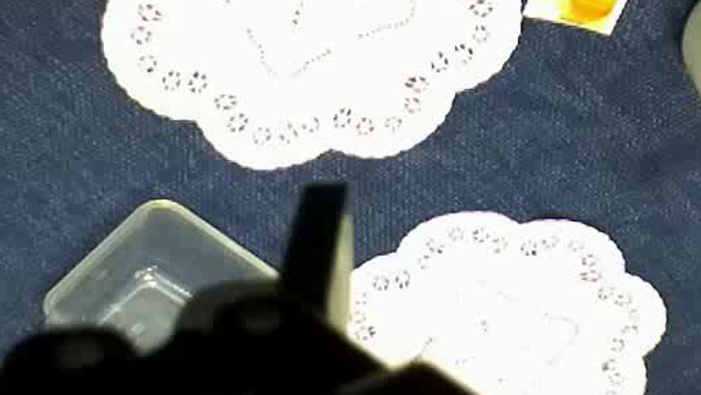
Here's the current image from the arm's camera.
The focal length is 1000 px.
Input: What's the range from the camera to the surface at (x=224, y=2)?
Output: 57.4cm
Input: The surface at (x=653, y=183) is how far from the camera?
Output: 65.5cm
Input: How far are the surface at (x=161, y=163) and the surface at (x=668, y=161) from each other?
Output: 32.6cm
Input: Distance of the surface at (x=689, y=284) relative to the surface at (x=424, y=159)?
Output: 22.5cm
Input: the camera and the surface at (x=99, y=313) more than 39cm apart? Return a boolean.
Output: true
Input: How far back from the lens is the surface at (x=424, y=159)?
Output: 64.0cm
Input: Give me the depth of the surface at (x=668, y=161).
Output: 64.5cm
